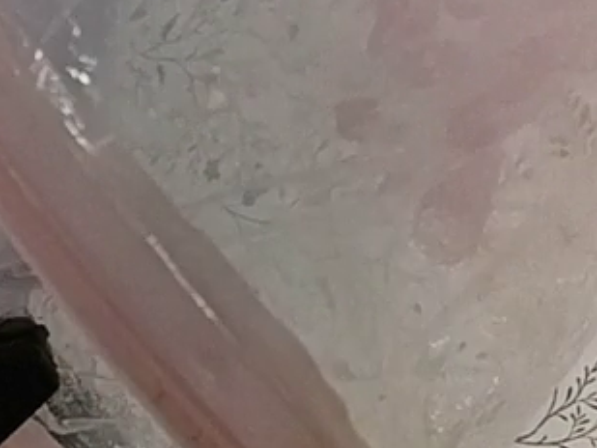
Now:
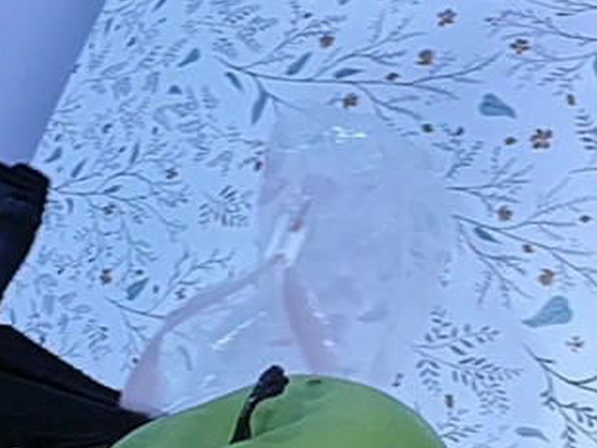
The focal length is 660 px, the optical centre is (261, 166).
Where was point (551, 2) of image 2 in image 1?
out of view
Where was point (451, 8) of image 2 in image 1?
out of view
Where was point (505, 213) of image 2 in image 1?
out of view
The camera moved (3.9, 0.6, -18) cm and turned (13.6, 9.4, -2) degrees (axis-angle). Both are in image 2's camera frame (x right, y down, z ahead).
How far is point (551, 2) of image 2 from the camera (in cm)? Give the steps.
Same point in image 1: out of view, so can't triangulate
Estimated depth ≈ 47.2 cm
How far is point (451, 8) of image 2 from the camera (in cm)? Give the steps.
Same point in image 1: out of view, so can't triangulate
Estimated depth ≈ 52.6 cm
